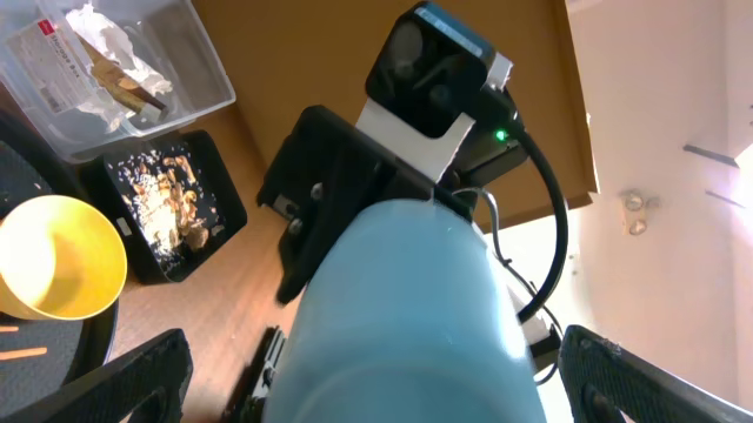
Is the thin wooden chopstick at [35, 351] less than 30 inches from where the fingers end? Yes
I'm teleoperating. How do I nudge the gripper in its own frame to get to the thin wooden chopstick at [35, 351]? Left 12.3 inches, down 7.7 inches, forward 7.2 inches
